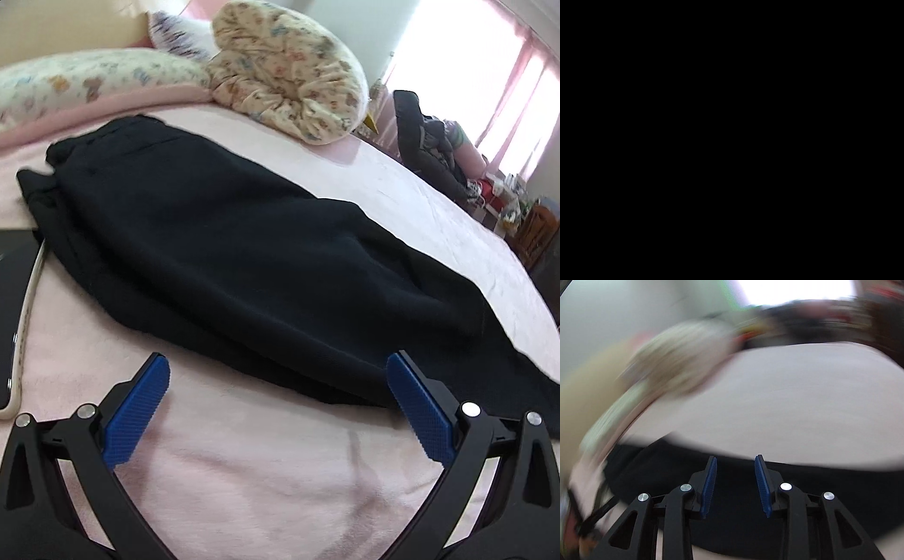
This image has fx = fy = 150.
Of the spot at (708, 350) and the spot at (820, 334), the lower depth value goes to the spot at (708, 350).
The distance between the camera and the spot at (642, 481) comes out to 0.273 m.
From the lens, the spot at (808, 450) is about 0.240 m away.
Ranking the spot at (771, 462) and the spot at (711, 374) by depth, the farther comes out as the spot at (711, 374).
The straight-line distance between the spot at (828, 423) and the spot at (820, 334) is 1.419 m.
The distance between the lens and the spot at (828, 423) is 0.269 m.
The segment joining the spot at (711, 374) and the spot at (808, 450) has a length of 0.705 m.
